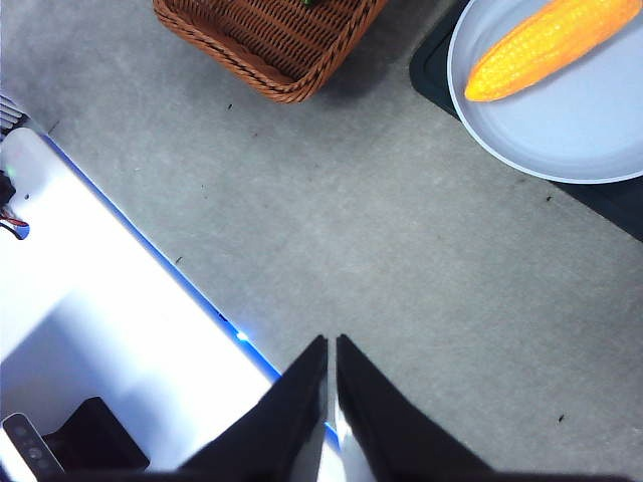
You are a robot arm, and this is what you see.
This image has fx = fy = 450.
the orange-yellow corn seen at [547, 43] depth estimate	0.321 m
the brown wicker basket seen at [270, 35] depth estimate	0.434 m
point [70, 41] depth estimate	0.521 m
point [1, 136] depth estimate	0.527 m
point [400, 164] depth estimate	0.391 m
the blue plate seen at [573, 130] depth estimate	0.348 m
